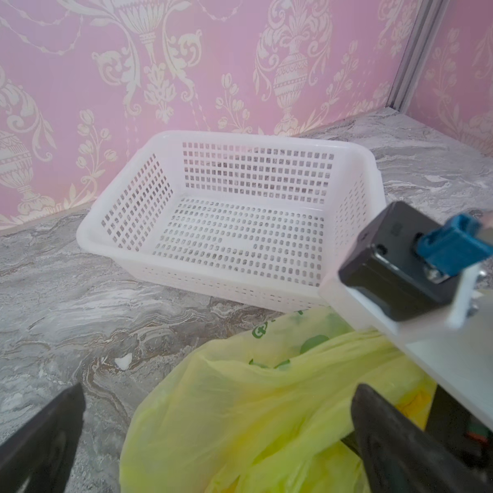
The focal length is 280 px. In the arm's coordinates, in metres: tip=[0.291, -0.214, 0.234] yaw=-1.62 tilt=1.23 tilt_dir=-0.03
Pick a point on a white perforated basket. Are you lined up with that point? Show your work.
White perforated basket: at (229, 216)
Going straight down, the gripper lands at: (230, 479)
Offset right in the image ≈ 0.014 m
Offset up in the image ≈ 0.330 m
Image right, in the arm's axes = (cos(yaw), sin(yaw)) = (cos(-1.62), sin(-1.62)) = (-0.049, -0.999)
Image up, in the arm's axes = (-sin(yaw), cos(yaw)) = (0.999, -0.049)
Move = offset right × image right + offset up × image up = 0.014 × (-0.049, -0.999) + 0.330 × (0.999, -0.049) = (0.329, -0.030) m
Goal = tip + move = (0.291, -0.214) + (0.329, -0.030) = (0.620, -0.244) m
Length of the move = √(0.329² + (-0.030)²) = 0.330 m
Lined up (within 0.02 m)? 0.330 ≥ 0.02, so no
